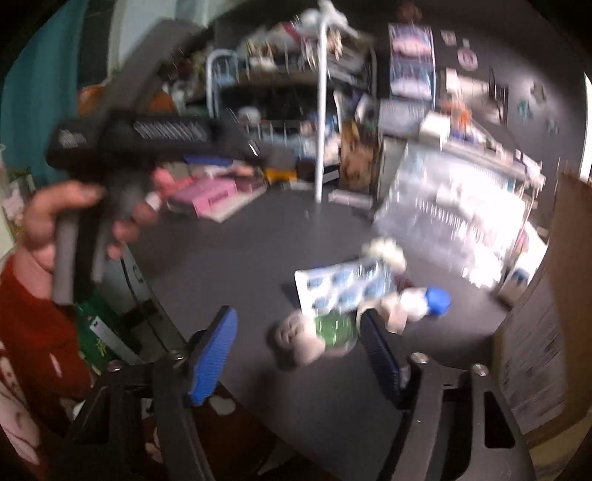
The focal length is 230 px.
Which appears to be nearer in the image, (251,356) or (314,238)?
(251,356)

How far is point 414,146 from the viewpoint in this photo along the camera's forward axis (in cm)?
31.1

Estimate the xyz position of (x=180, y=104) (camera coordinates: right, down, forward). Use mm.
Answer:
(-412, -530, 614)

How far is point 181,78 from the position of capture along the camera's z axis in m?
0.632

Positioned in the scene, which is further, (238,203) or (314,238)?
(238,203)

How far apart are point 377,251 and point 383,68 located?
0.506 meters

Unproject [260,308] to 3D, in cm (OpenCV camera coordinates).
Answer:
(-3.4, 5.4, 21.5)

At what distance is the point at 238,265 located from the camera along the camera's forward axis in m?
0.267

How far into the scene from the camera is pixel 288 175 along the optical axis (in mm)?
499

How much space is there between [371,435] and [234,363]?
4.72 inches

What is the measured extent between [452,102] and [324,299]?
442 mm

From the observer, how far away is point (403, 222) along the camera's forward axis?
0.311 metres

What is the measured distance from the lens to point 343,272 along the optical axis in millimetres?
227

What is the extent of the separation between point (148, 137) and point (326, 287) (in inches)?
7.58

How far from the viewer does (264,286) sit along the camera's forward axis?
23.9 cm

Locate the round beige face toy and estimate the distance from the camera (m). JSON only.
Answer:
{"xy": [300, 339], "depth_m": 0.160}

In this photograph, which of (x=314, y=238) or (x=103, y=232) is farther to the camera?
(x=314, y=238)

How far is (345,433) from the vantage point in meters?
0.117
